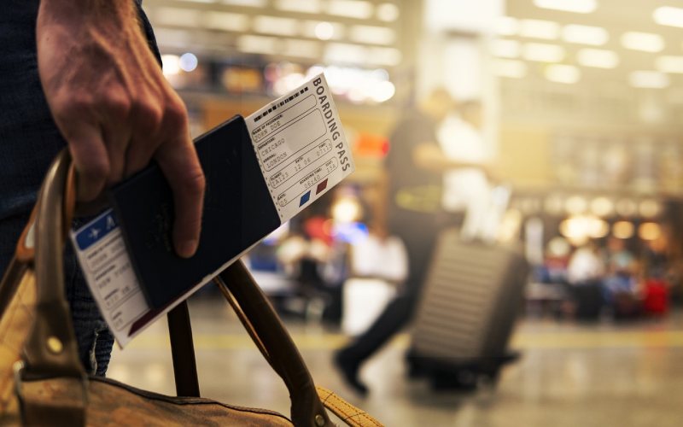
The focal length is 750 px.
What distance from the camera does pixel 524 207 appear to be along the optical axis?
18359 mm

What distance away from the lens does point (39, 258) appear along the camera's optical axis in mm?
559

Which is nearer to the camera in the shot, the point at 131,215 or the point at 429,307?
the point at 131,215

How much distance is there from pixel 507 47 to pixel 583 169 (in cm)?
460

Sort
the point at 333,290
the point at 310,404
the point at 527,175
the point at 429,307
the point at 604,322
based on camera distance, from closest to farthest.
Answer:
1. the point at 310,404
2. the point at 429,307
3. the point at 333,290
4. the point at 604,322
5. the point at 527,175

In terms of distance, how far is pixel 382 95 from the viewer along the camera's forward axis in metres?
16.9

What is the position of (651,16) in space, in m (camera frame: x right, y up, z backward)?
(5.50, 3.49, -13.34)

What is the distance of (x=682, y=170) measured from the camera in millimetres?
19562

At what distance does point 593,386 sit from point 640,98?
16.2 meters

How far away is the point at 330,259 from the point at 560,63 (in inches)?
313

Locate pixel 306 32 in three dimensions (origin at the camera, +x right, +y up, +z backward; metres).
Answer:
(-0.79, 4.02, -16.75)

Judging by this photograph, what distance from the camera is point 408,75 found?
7344mm

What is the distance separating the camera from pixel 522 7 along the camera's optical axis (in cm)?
1286

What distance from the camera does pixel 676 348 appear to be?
717cm

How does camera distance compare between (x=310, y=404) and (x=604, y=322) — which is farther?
(x=604, y=322)

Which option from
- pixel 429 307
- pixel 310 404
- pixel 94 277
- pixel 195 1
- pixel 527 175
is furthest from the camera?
pixel 527 175

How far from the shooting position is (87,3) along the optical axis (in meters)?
0.65

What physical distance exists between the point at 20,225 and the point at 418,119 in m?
3.69

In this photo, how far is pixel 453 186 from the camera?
774 centimetres

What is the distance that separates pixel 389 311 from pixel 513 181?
1429 cm

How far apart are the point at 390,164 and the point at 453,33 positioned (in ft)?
13.3

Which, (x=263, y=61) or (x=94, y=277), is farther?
(x=263, y=61)

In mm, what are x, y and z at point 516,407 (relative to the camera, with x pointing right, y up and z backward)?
(888, -983, -3809)
